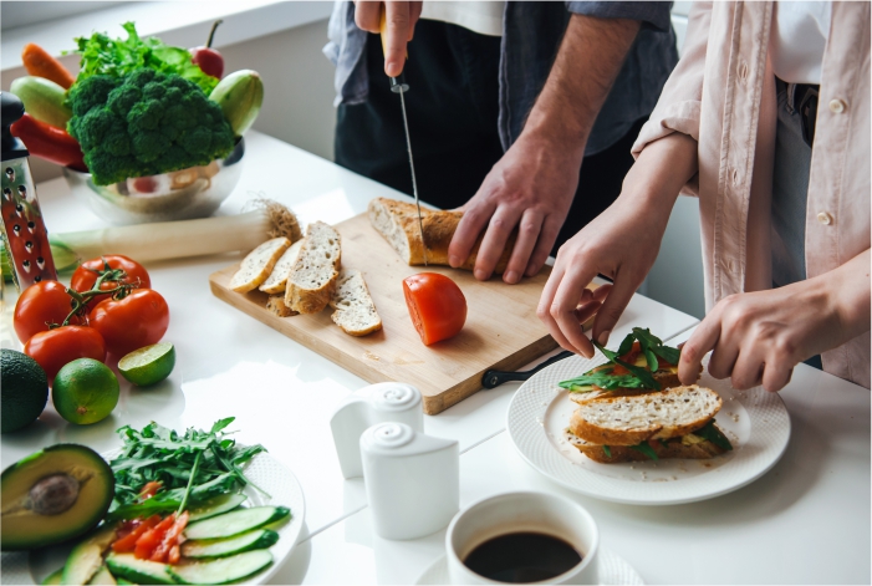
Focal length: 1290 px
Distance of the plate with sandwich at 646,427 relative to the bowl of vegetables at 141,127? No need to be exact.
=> 76 cm
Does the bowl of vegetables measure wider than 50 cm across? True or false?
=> false
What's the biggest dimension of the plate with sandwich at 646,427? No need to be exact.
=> 25 cm
